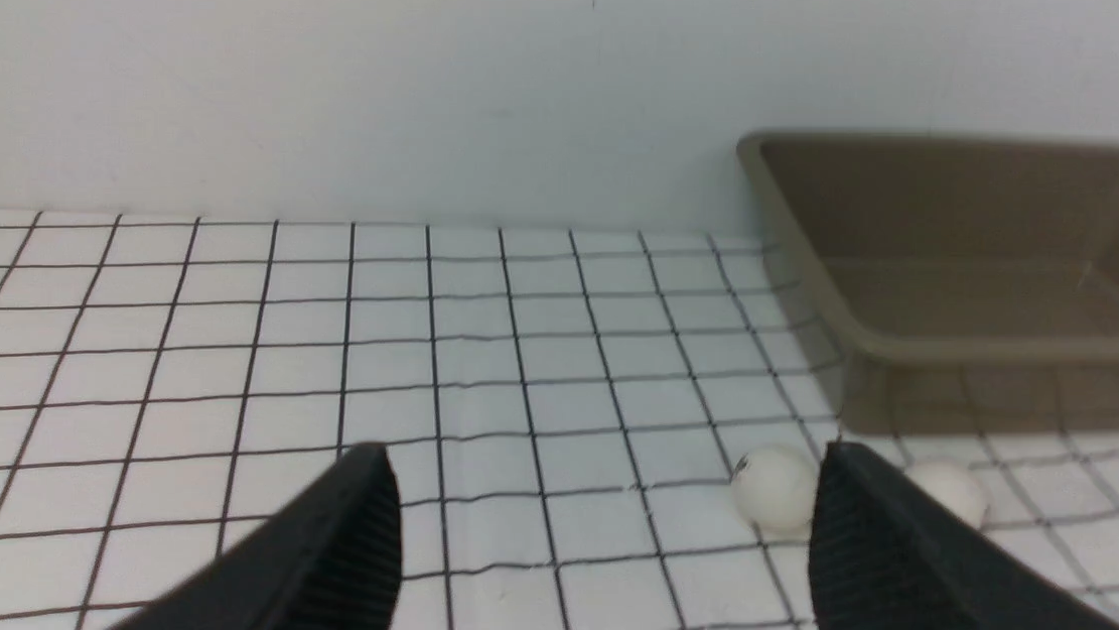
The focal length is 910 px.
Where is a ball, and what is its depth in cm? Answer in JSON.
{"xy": [772, 485], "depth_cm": 44.4}
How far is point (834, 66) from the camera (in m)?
0.56
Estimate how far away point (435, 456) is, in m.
0.46
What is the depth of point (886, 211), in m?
0.61
